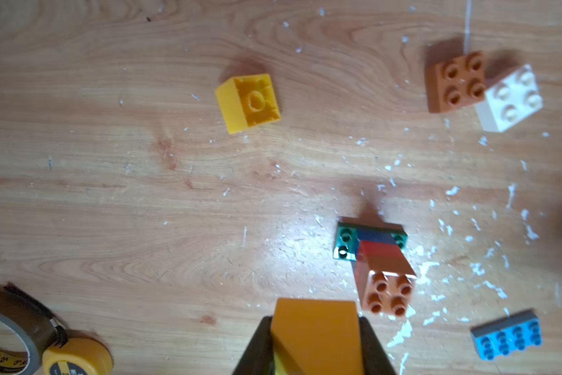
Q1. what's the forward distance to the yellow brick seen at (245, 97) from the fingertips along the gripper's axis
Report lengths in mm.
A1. 113 millimetres from the fingertips.

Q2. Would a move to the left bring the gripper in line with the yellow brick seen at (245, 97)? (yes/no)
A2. yes

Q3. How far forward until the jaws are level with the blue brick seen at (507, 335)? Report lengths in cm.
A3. Something like 8.8 centimetres.

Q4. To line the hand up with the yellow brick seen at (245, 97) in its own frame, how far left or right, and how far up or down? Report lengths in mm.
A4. Go 47 millimetres to the left and 74 millimetres up.

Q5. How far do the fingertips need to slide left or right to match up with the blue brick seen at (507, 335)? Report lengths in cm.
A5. I'd say 20.1 centimetres to the right.

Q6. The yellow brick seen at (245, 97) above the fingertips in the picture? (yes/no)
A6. Yes.

